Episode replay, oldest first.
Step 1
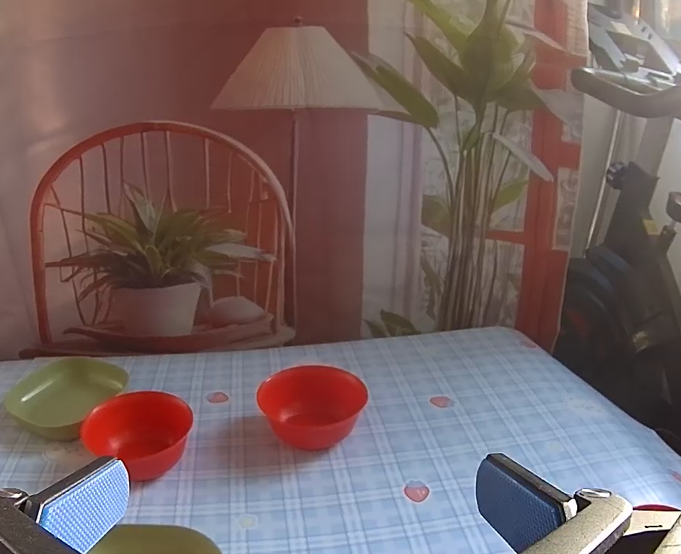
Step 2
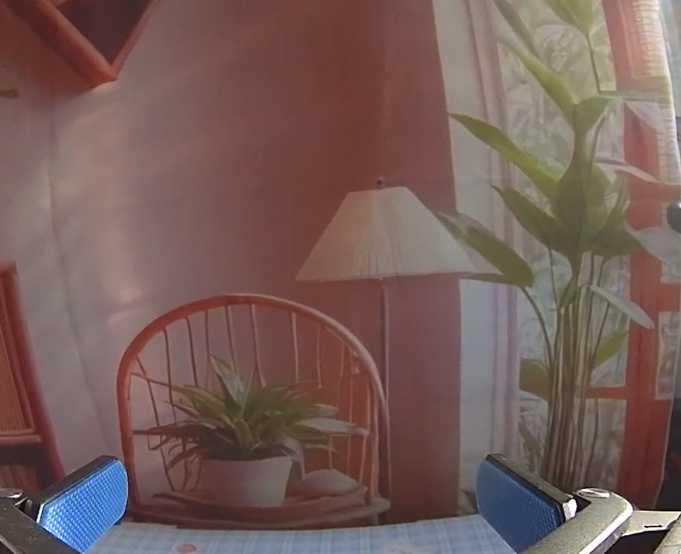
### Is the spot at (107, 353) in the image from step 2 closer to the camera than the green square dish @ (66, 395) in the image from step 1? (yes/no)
No

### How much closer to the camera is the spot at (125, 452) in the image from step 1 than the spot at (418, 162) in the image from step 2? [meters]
0.200 metres

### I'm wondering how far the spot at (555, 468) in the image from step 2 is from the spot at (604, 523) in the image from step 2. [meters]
0.813 metres

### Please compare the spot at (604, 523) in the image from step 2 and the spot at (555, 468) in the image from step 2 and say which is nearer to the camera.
The spot at (604, 523) in the image from step 2

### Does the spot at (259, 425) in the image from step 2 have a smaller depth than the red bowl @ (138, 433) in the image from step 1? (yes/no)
No

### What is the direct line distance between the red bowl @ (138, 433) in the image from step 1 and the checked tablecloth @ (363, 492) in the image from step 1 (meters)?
0.247 metres

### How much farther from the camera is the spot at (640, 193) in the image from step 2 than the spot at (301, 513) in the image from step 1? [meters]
0.266 metres

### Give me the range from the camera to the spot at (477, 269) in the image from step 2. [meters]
0.733 metres

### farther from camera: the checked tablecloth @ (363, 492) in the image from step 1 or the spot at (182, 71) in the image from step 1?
The spot at (182, 71) in the image from step 1

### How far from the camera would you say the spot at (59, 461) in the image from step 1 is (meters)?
0.494 metres

